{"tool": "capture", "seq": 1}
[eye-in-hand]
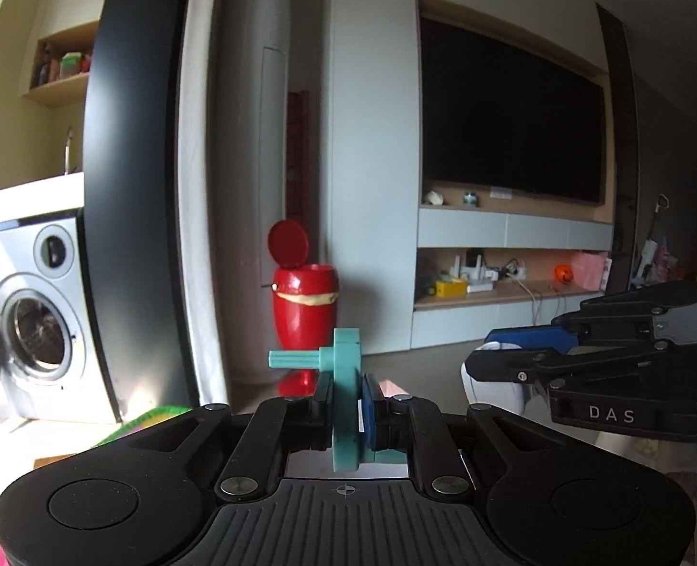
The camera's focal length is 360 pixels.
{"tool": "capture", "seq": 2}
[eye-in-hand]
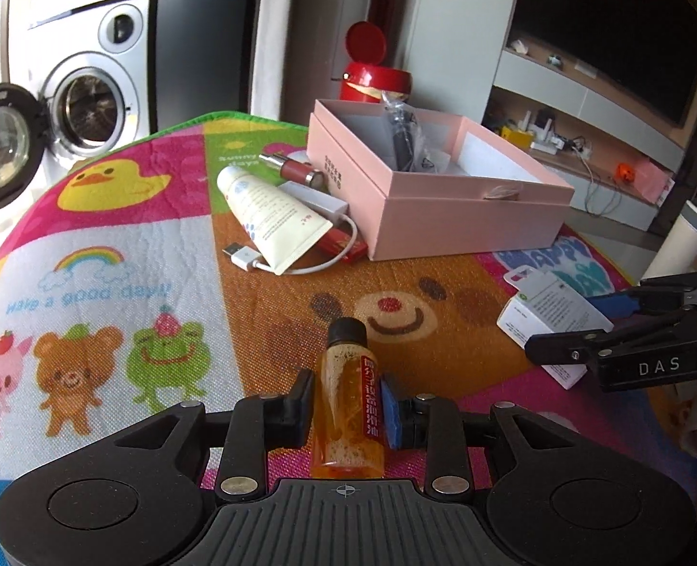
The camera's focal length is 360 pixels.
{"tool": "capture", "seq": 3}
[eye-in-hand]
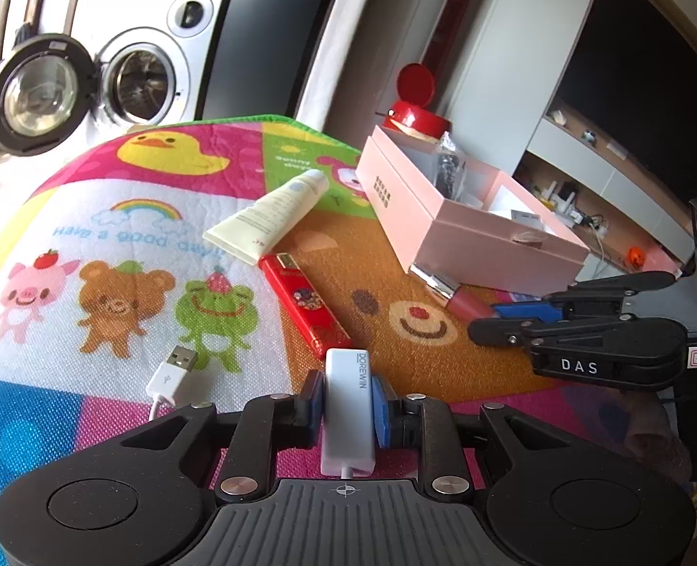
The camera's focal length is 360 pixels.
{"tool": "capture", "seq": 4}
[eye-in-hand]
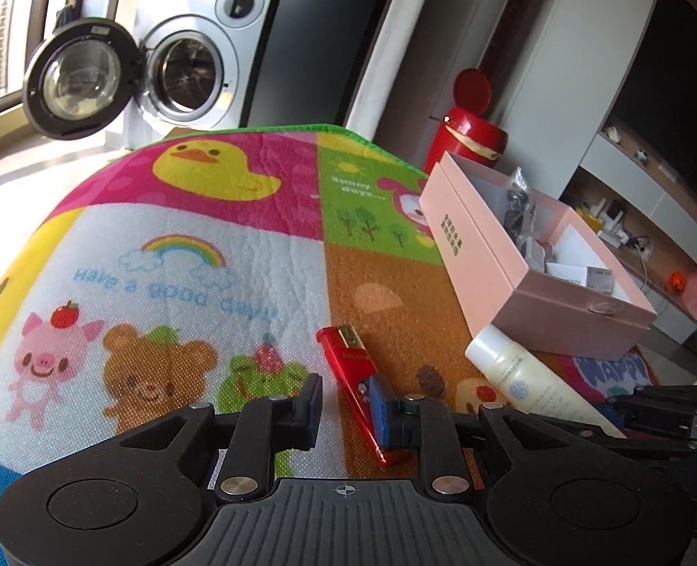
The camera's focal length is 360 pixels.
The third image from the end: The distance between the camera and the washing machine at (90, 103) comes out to 1.05 m.
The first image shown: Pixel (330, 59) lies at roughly 1.47 m from the camera.
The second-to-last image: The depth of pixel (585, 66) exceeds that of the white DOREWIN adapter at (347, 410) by 1.15 m.
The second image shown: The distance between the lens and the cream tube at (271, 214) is 0.24 m.
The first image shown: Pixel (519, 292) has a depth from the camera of 2.15 m.
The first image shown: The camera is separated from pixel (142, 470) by 0.06 m.
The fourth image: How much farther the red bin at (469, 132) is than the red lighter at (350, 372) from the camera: 0.93 m.
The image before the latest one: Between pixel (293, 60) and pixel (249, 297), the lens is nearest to pixel (249, 297).
